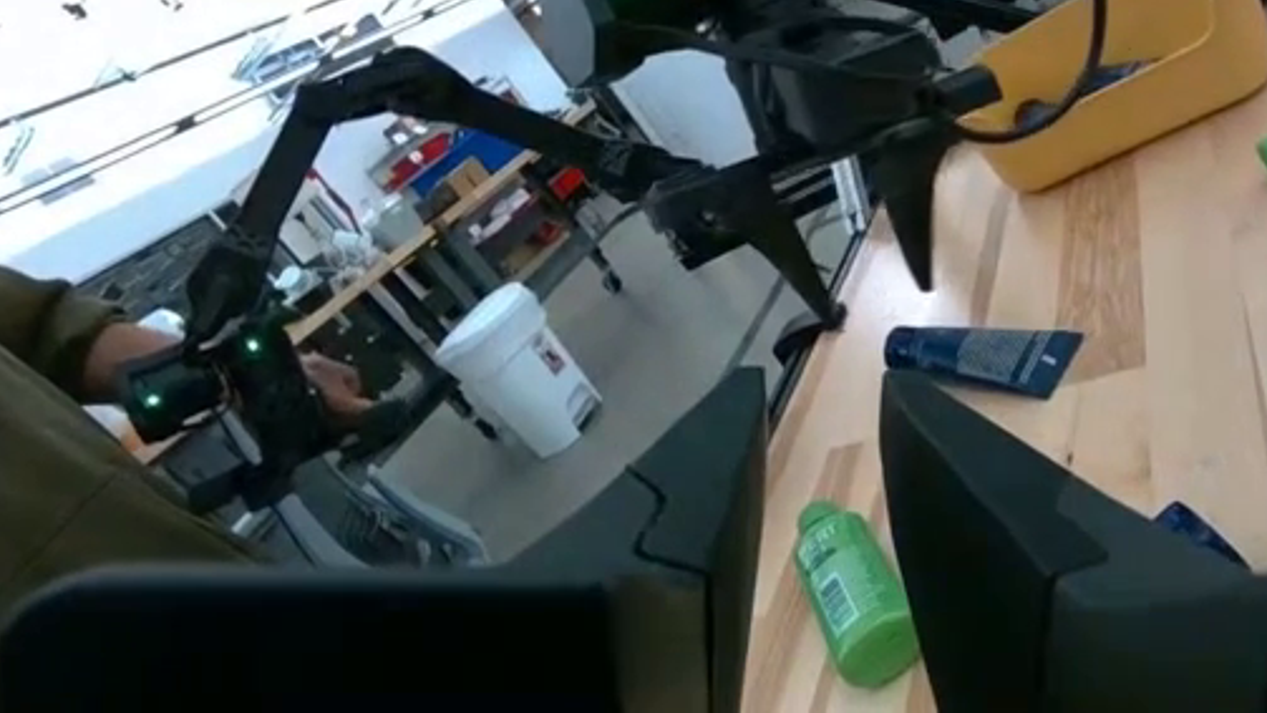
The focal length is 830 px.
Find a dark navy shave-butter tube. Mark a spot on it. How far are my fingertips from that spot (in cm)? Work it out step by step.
Where the fingertips would meet: at (829, 409), depth ≈ 10.9 cm
Dark navy shave-butter tube: at (1006, 359), depth ≈ 41.8 cm
Forward = object depth - fingertip depth = 41.8 - 10.9 = 30.9 cm
Right of the fingertips ≈ 12.0 cm
Down from the fingertips ≈ 2.7 cm
Straight-line distance = √(forward² + right² + down²) = √(30.9² + 12.0² + 2.7²) = 33.3 cm
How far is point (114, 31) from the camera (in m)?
3.74
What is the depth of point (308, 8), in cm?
420.0
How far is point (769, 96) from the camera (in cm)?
37.7
